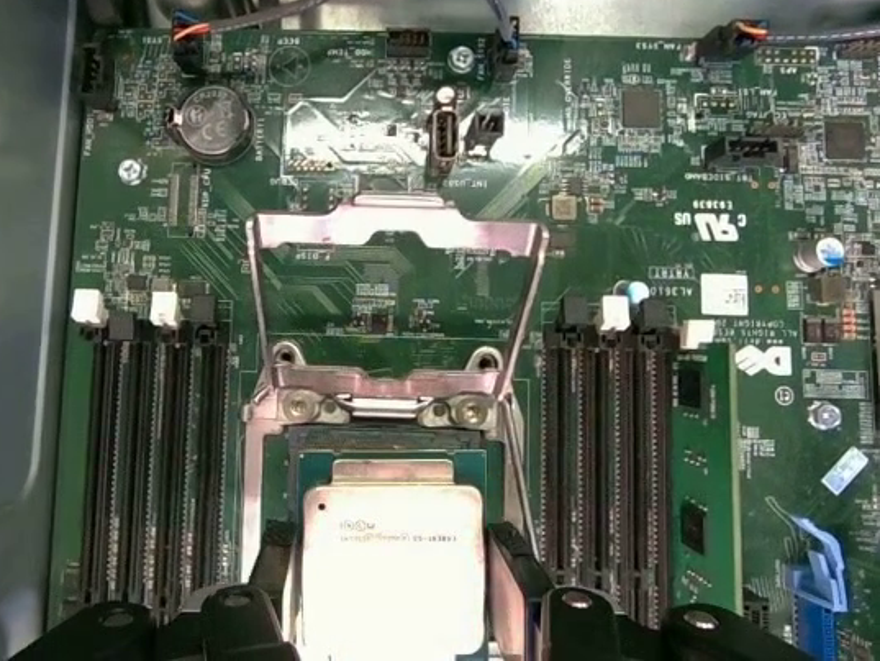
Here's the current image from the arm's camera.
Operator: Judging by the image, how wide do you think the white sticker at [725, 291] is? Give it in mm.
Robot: 13 mm.
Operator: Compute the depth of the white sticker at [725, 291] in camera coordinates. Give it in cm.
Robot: 18.0 cm.
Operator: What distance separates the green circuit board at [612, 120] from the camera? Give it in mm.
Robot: 186 mm.
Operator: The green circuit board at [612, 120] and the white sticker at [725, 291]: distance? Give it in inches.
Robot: 2.3 in.
